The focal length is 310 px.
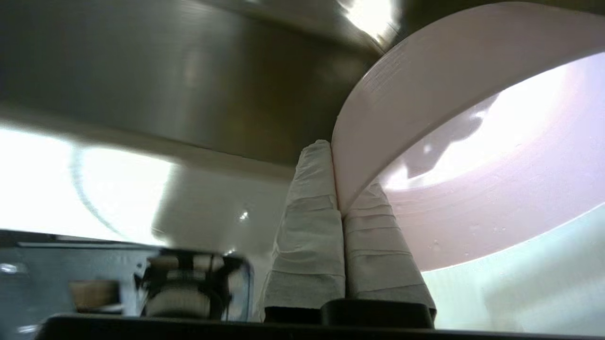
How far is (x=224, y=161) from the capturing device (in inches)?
7.43

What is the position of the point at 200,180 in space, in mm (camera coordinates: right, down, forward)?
(-65, 6, 192)

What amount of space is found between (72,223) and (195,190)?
3.37 inches

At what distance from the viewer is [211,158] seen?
7.49 inches

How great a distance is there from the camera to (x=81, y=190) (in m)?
0.180

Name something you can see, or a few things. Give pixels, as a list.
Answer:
- pale pink round bowl (472,156)

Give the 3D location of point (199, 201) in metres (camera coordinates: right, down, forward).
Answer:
(-0.067, 0.020, 0.198)

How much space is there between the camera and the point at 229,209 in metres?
0.206

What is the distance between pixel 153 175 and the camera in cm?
18.3

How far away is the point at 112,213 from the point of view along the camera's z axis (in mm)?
196

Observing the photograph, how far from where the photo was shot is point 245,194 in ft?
0.657

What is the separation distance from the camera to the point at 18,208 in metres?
0.186

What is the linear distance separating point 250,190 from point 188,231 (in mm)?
59
